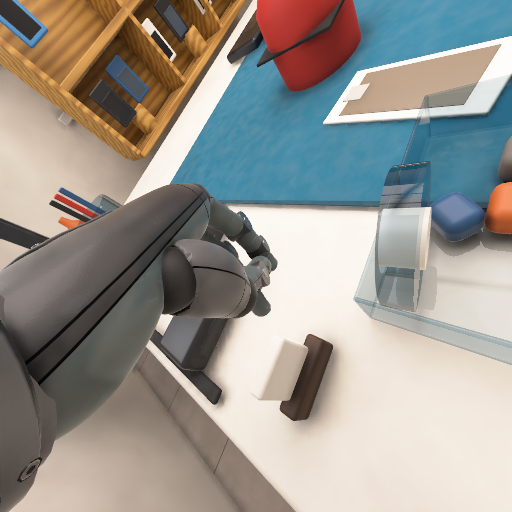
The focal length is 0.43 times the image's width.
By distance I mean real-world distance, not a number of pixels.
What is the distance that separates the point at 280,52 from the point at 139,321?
2.942ft

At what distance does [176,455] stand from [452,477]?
4.359 feet

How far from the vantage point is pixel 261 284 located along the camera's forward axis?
0.562 ft

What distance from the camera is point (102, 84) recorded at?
1.30 m

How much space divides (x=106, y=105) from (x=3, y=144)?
0.58m

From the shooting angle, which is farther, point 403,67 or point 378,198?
point 403,67

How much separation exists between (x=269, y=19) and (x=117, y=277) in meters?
0.88

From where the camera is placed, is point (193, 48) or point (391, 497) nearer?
point (391, 497)

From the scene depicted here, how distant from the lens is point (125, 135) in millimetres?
1574

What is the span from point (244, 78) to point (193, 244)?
1.36 metres

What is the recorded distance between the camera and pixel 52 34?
125.8cm

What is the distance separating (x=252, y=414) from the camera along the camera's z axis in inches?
16.26

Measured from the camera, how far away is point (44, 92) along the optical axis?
48.34 inches

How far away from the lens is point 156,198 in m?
0.10

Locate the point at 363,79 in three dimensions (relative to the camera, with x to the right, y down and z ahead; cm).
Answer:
(27.8, -45.7, 60.9)

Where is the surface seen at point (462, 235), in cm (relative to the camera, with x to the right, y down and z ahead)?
(28.4, -2.8, 32.3)

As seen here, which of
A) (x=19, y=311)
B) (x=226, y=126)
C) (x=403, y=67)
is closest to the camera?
(x=19, y=311)

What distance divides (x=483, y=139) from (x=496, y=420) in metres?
0.41

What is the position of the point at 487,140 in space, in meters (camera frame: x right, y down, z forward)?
(0.373, -0.186, 0.379)

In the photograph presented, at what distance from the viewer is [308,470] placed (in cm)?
33.2

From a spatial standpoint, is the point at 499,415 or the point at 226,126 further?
the point at 226,126

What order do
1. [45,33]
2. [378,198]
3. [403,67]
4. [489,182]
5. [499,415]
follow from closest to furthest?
[499,415], [489,182], [378,198], [403,67], [45,33]

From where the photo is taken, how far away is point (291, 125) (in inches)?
28.66
